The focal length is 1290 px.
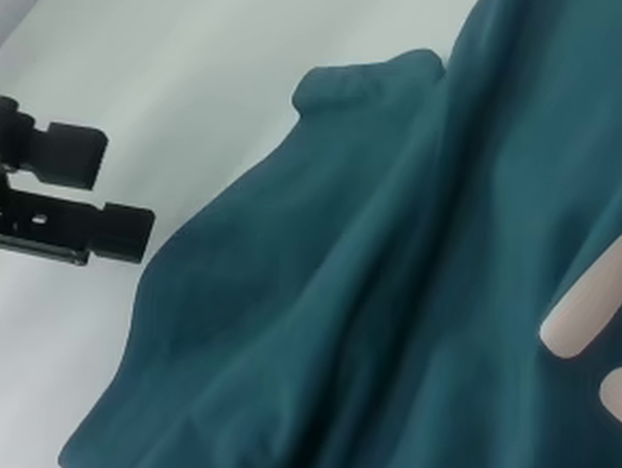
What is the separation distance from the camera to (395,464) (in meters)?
0.343

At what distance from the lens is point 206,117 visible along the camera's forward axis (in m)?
0.544

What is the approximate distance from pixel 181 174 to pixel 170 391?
13.9 cm

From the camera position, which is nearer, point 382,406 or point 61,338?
point 382,406

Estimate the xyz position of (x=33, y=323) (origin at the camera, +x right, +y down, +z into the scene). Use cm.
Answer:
(-11.6, 3.7, 54.4)

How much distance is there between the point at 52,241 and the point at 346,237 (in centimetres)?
13.3

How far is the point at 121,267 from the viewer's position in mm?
520

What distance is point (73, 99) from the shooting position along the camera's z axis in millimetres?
658

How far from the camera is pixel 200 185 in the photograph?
515 mm

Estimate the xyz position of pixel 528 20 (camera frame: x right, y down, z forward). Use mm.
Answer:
(67, -66, 399)

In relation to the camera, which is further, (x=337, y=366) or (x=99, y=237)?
(x=99, y=237)

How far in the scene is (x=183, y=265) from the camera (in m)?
0.438

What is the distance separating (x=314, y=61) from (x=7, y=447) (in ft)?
0.623

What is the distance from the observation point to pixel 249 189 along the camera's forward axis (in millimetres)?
457

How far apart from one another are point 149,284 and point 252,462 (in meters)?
0.093

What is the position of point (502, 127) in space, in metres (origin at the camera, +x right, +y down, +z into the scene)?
(0.057, -0.031, 0.385)

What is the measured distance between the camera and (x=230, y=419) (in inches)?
15.59

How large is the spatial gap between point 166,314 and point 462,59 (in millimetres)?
126

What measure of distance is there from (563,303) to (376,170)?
0.112m

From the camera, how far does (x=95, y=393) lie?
47.9cm
